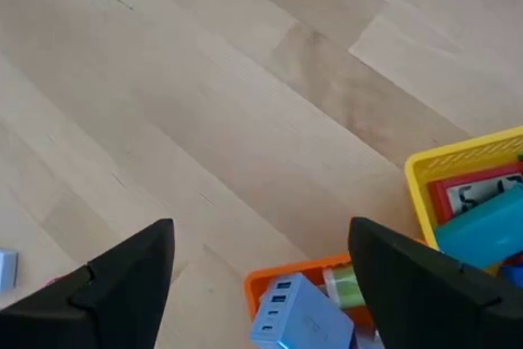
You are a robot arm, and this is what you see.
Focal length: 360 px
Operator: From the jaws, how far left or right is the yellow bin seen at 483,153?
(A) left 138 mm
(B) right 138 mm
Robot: (B) right 138 mm
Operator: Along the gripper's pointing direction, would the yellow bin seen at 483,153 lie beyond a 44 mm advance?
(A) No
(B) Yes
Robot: (B) Yes
